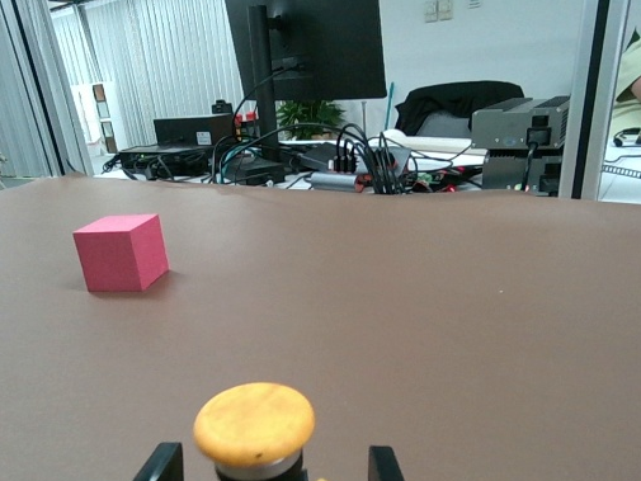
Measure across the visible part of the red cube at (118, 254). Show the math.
Physical size: about 7.9 cm
Opposite edges: (81, 262), (164, 245)
Size in pixels = sqrt((164 - 81)^2 + (262 - 245)^2) = 85 px
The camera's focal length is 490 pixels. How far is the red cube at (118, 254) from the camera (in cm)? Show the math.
Distance from the camera = focal length * physical size / size in pixels = 490 * 7.9 / 85 = 45.5 cm
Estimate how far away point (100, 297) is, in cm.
45.5
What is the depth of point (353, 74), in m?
0.93
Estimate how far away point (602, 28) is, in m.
0.51
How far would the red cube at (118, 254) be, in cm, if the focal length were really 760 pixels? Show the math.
Distance from the camera = focal length * physical size / size in pixels = 760 * 7.9 / 85 = 70.6 cm
